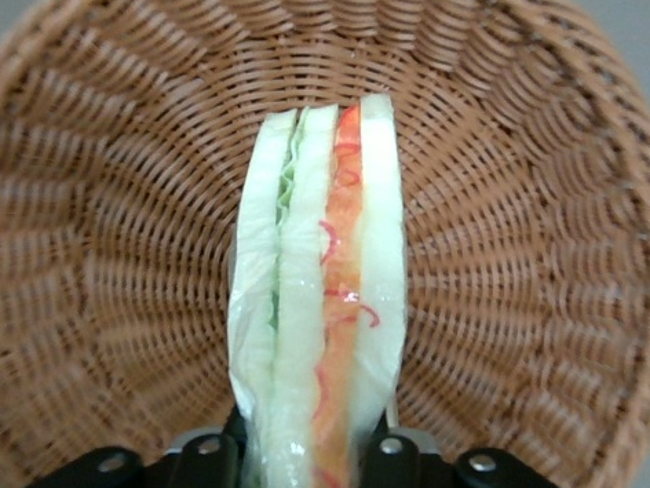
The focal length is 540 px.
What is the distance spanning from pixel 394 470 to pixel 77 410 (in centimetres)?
19.2

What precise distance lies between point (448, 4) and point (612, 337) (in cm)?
14.6

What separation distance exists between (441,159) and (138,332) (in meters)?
0.162

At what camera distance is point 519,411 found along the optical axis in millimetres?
240

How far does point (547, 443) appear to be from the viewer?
0.738 ft

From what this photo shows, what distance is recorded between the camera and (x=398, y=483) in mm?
101

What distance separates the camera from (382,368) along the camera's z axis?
0.445 feet

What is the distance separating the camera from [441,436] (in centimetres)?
25.1

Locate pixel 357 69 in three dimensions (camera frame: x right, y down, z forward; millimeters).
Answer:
(14, -76, 232)

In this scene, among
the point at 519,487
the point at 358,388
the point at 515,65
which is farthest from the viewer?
the point at 515,65

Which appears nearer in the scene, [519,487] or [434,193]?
[519,487]

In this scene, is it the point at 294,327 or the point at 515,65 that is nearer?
the point at 294,327

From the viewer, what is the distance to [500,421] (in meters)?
0.244

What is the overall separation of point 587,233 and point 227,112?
16.3 cm

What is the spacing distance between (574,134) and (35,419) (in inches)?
9.97

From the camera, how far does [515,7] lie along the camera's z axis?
18.3 cm

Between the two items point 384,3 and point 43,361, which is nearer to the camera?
point 384,3

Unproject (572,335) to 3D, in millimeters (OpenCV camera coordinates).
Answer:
(108, 40, 227)

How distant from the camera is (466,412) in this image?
24.7 centimetres

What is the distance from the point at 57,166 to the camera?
234 mm

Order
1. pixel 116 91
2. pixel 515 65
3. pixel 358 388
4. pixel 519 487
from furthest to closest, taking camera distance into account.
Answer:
pixel 116 91
pixel 515 65
pixel 358 388
pixel 519 487

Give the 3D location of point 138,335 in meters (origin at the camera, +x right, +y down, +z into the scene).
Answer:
(-0.087, 0.043, 0.257)

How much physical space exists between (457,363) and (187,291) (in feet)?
0.423
